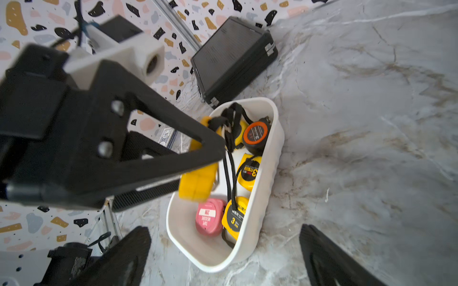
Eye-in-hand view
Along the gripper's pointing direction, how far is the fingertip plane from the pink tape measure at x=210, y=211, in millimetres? 135 millimetres
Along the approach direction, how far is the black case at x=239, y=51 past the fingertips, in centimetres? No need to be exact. 37 centimetres
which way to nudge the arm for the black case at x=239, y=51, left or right right
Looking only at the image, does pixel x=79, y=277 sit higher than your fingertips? no
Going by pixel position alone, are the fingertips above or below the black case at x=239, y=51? below
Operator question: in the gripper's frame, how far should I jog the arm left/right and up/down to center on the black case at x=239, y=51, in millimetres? right 29 millimetres, up 97 millimetres
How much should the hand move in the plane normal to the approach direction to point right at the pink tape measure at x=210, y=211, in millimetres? left 27 millimetres, down 134 millimetres
